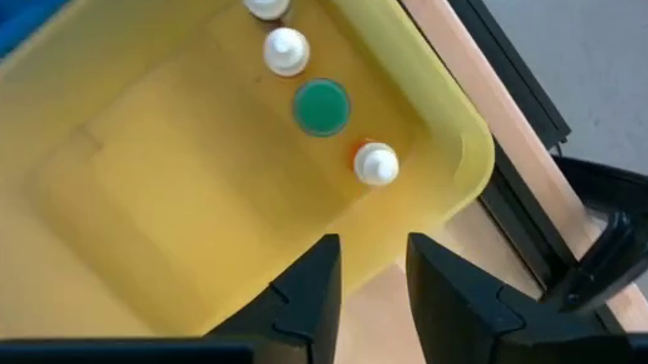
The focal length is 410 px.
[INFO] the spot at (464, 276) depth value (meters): 0.08
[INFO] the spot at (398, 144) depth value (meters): 0.20
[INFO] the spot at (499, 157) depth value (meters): 0.19
